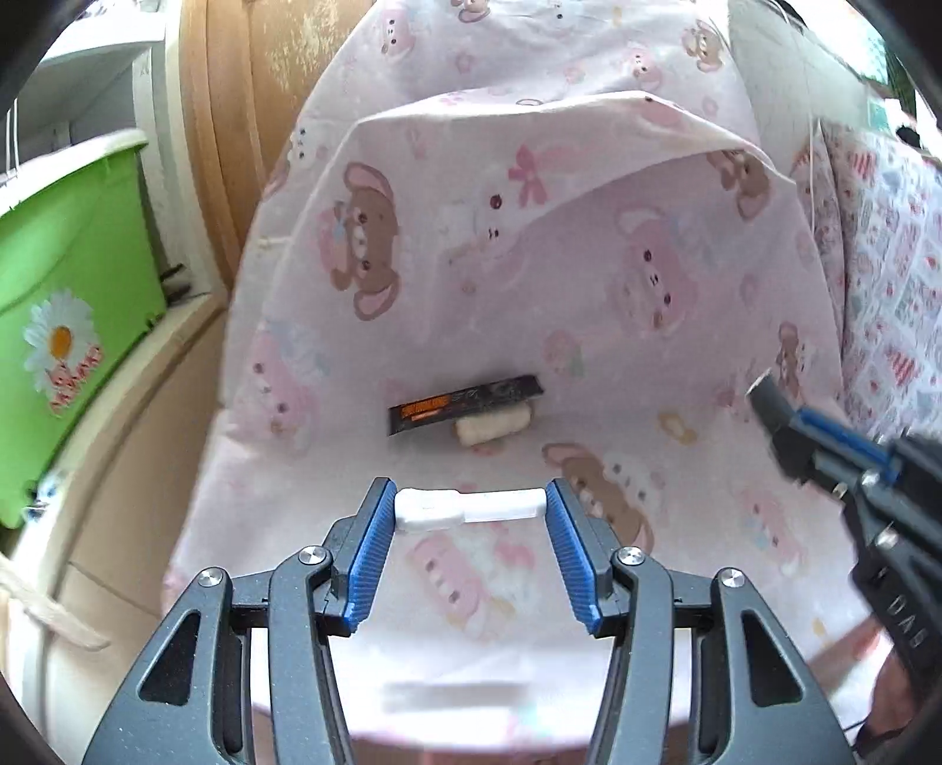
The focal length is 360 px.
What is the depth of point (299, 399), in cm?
21.0
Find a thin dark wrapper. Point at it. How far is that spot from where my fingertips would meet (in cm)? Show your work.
Where the fingertips would meet: pixel (468, 487), depth ≈ 13.1 cm
Thin dark wrapper: pixel (486, 396), depth ≈ 22.5 cm
Forward = object depth - fingertip depth = 22.5 - 13.1 = 9.4 cm
Right of the fingertips ≈ 1.1 cm
Down from the fingertips ≈ -3.2 cm
Total distance = √(forward² + right² + down²) = √(9.4² + 1.1² + (-3.2)²) = 10.0 cm
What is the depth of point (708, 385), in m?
0.24
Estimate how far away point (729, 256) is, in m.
0.17
